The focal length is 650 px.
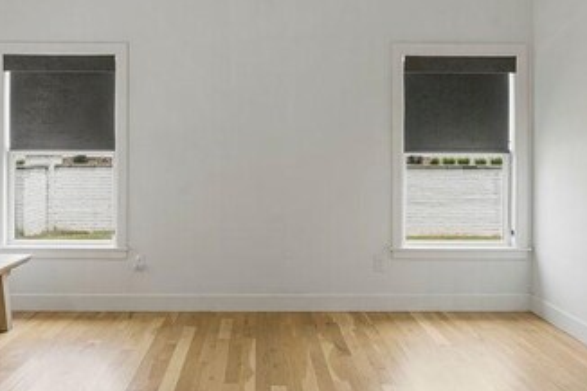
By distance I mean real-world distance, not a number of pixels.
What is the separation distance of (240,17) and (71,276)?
261cm

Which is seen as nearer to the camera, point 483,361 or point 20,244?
point 483,361

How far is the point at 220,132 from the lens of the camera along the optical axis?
5391mm

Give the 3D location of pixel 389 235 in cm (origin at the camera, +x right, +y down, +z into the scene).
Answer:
(81, 32, 553)

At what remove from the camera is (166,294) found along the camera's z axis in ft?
17.9

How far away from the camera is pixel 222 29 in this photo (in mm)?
5339

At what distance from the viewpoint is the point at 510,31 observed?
216 inches

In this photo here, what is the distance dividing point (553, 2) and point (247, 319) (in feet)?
11.5

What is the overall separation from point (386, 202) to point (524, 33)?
1.86m

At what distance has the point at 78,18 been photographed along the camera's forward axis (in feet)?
17.3

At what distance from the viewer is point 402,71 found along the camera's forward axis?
5.44 metres

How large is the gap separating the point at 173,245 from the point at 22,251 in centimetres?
128

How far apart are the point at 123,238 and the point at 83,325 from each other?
771 mm

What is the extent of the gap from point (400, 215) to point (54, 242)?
295 centimetres

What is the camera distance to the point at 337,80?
17.8 ft

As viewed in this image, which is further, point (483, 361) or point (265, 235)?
point (265, 235)

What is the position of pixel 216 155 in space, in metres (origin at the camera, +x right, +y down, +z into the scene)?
(-0.65, -0.34, 5.40)

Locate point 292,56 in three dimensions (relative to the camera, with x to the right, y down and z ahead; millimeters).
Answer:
(-11, -1176, 5386)

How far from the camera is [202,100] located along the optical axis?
17.6 feet

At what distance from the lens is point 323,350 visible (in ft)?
14.7

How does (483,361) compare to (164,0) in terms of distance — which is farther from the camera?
(164,0)
